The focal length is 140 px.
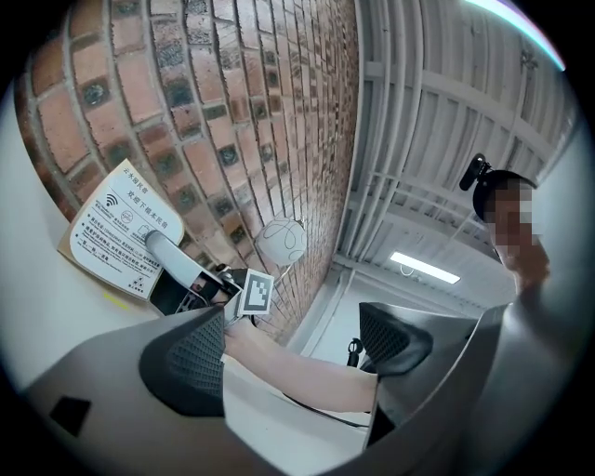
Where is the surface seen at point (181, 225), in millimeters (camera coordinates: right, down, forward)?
(-150, -11, 160)

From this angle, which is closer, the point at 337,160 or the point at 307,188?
the point at 307,188

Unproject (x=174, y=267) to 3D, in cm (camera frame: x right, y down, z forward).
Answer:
(-13.4, 3.8, 12.8)

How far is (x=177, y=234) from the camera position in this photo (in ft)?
0.502

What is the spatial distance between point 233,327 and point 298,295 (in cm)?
126.6

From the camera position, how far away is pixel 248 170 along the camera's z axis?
1.062 ft

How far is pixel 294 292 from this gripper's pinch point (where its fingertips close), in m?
1.096

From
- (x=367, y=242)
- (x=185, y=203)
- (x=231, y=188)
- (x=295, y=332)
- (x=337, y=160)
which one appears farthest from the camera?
(x=295, y=332)

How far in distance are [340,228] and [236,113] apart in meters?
2.084

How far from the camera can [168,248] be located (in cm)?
12.9

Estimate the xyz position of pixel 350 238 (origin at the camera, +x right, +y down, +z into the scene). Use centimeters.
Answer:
(94.5, 7.4, 219.4)

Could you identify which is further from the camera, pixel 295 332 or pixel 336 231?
pixel 295 332

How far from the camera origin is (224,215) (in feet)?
1.024

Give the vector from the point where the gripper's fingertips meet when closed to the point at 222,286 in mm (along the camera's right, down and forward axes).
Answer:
(-100, 16, 56)

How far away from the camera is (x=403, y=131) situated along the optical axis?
40.18 inches

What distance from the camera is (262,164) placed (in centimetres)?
35.5

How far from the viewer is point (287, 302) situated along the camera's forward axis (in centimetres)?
107.6

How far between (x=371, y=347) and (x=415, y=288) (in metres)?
3.441

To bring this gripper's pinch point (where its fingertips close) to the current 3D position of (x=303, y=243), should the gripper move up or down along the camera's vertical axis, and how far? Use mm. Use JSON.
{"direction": "up", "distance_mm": 29}

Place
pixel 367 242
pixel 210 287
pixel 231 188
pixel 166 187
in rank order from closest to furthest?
pixel 210 287, pixel 166 187, pixel 231 188, pixel 367 242

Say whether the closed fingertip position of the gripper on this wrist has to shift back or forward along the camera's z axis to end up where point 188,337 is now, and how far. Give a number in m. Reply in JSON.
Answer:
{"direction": "back", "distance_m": 0.067}

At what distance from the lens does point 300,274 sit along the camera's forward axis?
3.583ft

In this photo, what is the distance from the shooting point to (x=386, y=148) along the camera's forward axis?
1.133 meters

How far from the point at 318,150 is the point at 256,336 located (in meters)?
0.708

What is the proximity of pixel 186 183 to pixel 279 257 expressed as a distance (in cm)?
25.9

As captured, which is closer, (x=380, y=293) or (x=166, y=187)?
(x=166, y=187)

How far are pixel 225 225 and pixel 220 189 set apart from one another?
0.294 feet
